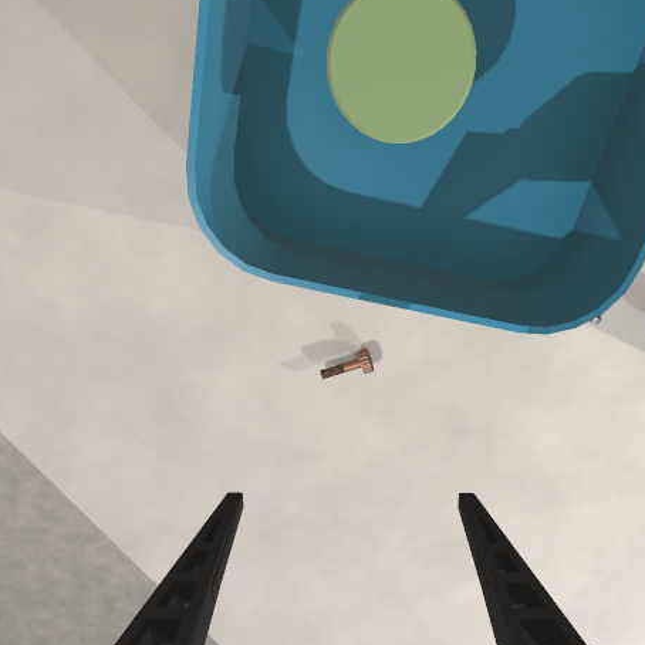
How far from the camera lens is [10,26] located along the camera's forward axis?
0.249 metres

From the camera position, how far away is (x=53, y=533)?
1.661 meters

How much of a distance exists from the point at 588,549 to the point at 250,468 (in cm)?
24.4

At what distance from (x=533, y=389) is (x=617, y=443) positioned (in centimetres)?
7.0

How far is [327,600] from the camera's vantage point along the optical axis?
380mm

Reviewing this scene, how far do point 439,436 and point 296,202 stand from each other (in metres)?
0.170

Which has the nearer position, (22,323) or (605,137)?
(605,137)

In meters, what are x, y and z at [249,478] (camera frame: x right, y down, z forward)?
(-0.049, 0.104, 0.341)

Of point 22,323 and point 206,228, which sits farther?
point 22,323

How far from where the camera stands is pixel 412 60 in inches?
7.36

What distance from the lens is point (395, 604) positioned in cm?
37.8

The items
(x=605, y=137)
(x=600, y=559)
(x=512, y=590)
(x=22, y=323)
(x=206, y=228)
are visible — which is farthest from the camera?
(x=600, y=559)

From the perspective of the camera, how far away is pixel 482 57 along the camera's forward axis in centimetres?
23.6

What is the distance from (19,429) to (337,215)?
25.0 cm

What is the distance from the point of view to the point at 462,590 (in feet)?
1.209

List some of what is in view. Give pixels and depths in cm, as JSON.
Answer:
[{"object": "bin", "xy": [520, 152], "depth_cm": 25.0}, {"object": "cylinder", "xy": [401, 58], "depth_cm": 18.7}, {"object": "bolt", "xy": [351, 365], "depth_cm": 29.3}]

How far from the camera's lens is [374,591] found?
0.374 m

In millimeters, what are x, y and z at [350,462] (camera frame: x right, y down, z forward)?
(18, 92, 331)
